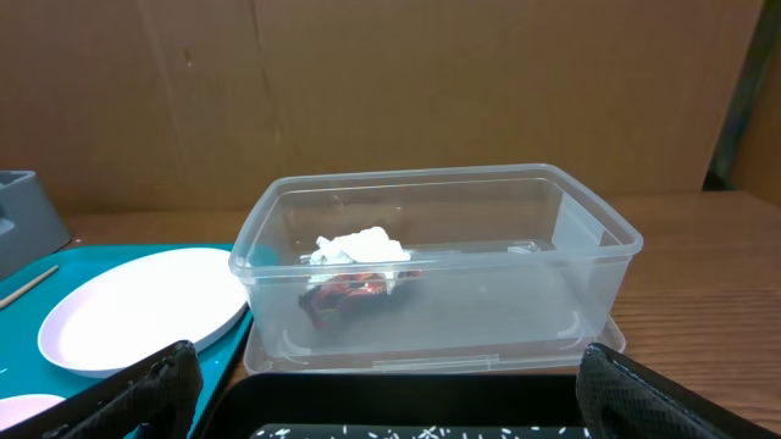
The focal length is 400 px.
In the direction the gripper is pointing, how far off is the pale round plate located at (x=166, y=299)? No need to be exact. Roughly 0.27 metres ahead of the tips.
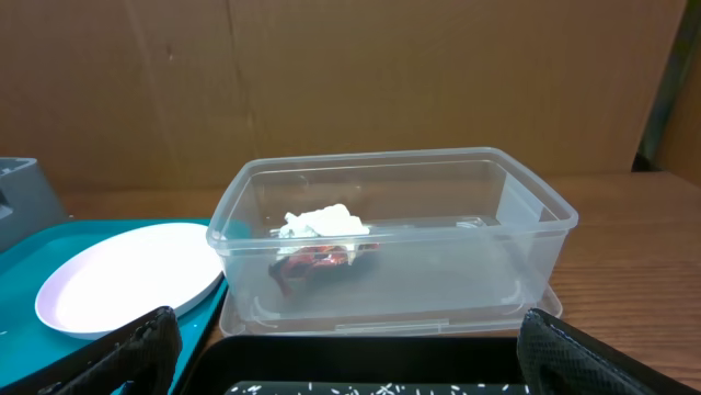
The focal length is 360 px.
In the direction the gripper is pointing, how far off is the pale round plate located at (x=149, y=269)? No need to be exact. Roughly 0.26 metres ahead of the tips.
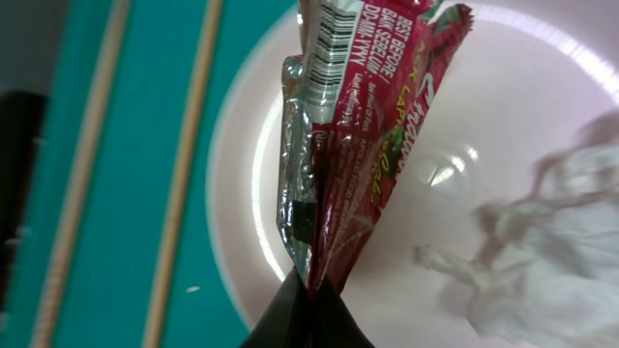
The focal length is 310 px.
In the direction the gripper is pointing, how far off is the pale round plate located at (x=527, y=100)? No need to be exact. Roughly 0.05 metres ahead of the tips.
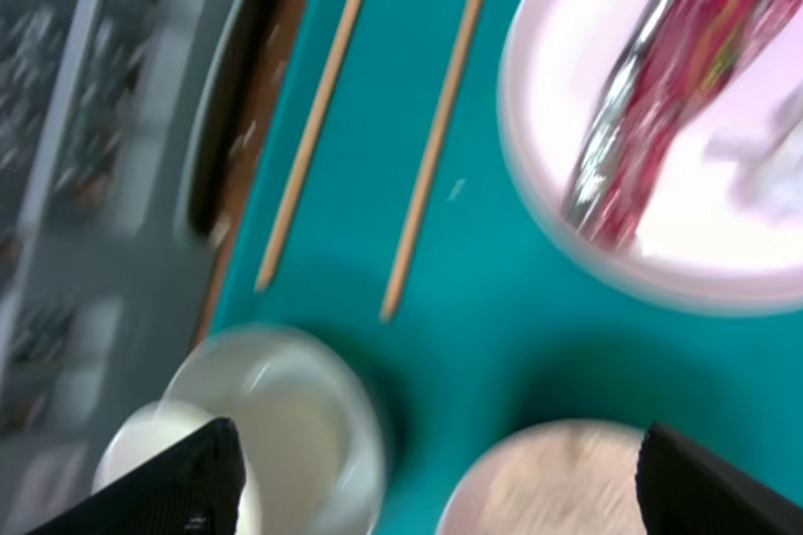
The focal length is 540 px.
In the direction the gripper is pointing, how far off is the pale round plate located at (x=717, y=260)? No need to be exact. Roughly 0.13 metres ahead of the tips.
